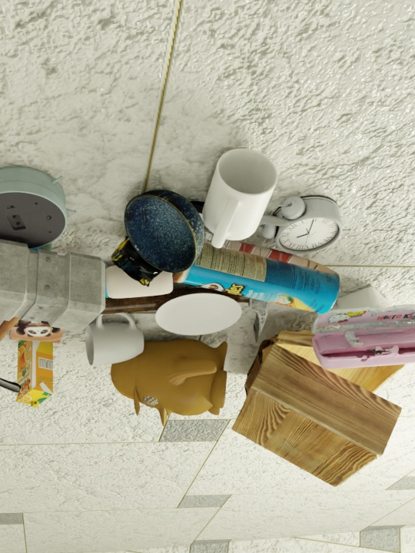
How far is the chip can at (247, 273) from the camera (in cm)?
99.7
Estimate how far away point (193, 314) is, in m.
1.101
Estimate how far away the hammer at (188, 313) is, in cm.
115.0
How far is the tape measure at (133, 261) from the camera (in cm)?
98.0
